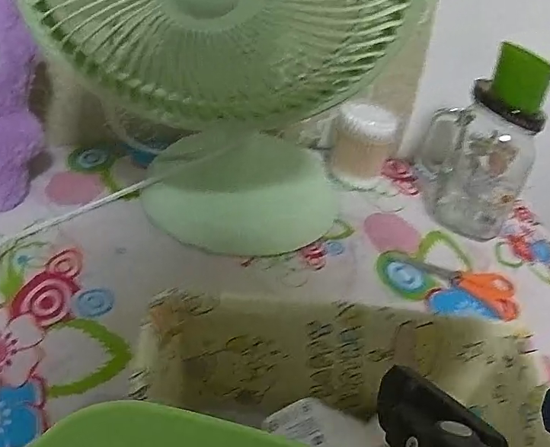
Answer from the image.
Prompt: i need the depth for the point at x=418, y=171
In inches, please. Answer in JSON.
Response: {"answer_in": 19.3}

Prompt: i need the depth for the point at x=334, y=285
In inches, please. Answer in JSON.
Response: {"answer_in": 14.0}

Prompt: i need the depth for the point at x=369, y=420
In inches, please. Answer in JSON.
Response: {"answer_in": 9.2}

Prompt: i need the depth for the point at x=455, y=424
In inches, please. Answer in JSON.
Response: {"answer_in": 3.5}

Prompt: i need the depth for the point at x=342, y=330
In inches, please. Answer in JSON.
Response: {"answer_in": 8.3}

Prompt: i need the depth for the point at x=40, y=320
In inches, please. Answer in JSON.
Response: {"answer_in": 11.3}

